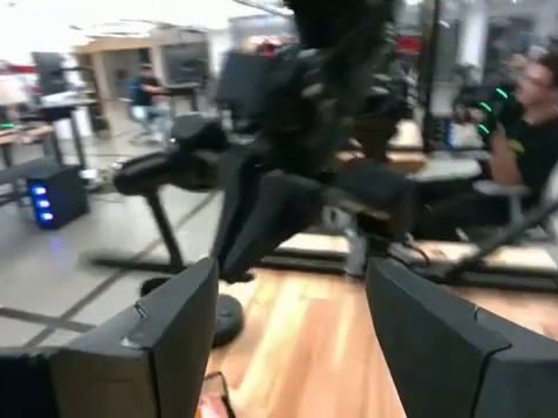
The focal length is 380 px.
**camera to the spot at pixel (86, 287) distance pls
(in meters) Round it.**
Looks like 2.45 m.

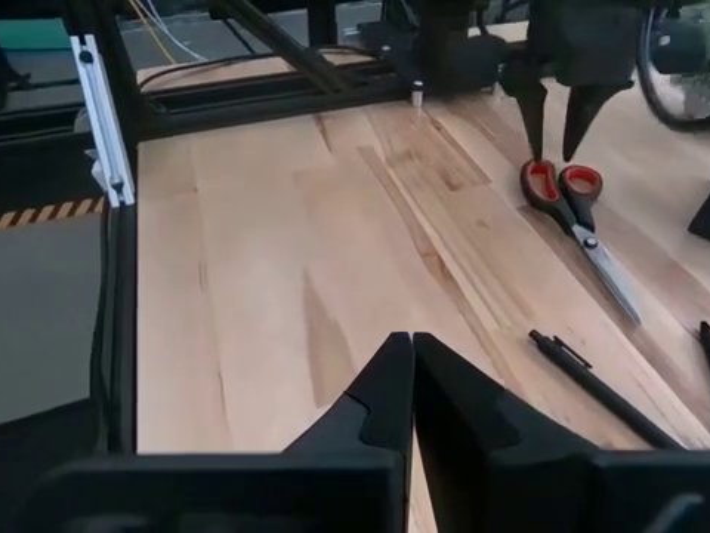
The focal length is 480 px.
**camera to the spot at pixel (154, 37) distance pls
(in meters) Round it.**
Looks like 2.65 m.

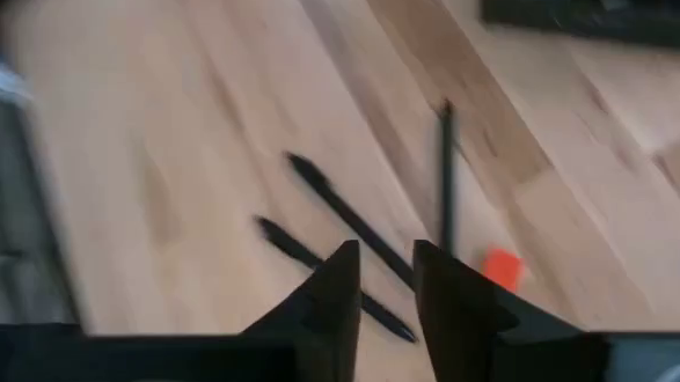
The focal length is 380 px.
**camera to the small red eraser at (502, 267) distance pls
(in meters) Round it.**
Looks like 0.22 m.

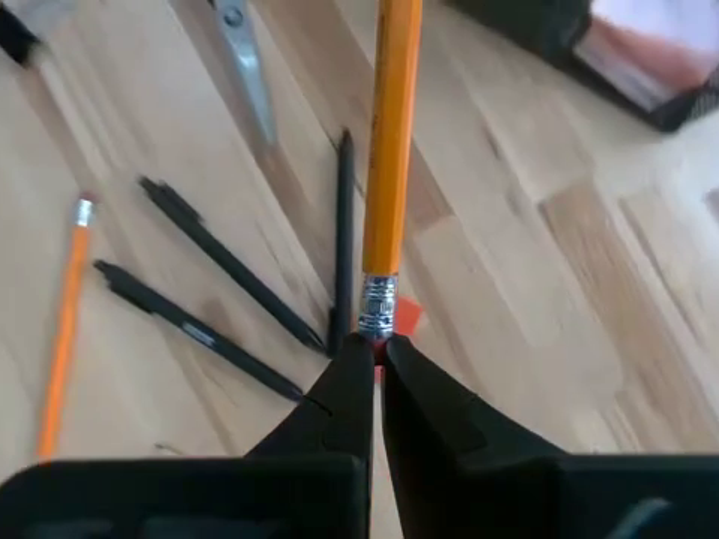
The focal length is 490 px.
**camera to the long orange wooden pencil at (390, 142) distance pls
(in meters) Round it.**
Looks like 0.10 m.

